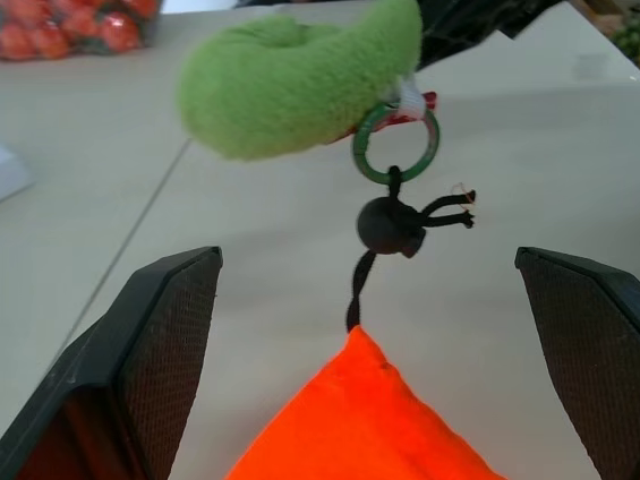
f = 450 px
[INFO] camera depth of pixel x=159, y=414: 6.8 centimeters.
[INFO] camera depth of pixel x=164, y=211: 28.7 centimeters.
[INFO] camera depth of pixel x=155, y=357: 6.7 centimeters.
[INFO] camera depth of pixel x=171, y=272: 7.8 centimeters.
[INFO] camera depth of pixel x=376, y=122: 12.3 centimeters.
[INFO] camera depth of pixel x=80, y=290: 24.4 centimeters.
